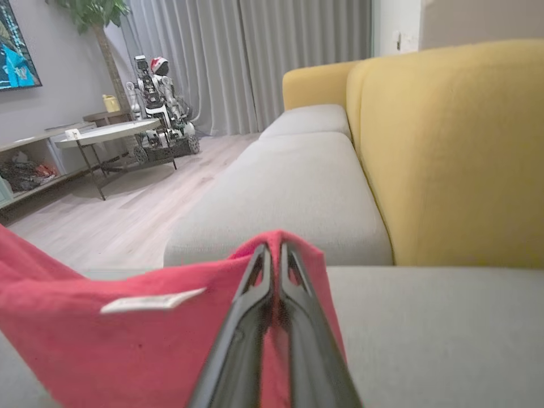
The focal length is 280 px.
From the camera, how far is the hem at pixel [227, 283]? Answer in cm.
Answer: Approx. 13.8 cm
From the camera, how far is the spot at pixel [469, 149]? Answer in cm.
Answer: Approx. 43.7 cm
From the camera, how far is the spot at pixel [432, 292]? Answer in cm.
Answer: Approx. 37.9 cm
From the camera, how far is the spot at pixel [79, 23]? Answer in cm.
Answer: Approx. 292.2 cm
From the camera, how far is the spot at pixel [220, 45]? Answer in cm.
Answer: Approx. 351.9 cm
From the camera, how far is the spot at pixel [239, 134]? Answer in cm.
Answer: Approx. 391.9 cm
